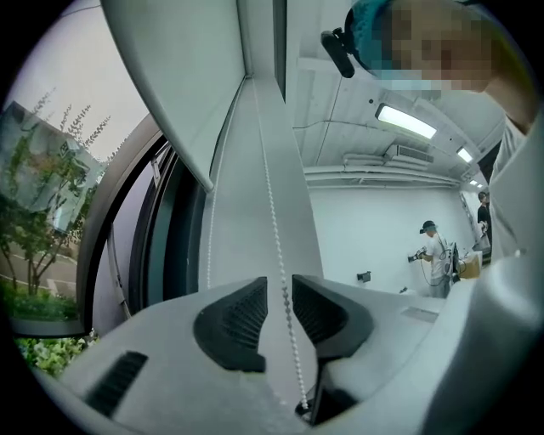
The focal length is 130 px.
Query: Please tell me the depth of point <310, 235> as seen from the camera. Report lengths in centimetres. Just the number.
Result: 23
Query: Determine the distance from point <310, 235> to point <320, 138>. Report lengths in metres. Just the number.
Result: 1.80
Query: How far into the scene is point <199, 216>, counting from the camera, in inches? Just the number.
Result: 9
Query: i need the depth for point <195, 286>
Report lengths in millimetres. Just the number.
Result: 195
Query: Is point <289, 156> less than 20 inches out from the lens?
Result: Yes.
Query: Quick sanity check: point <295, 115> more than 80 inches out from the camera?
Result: No.
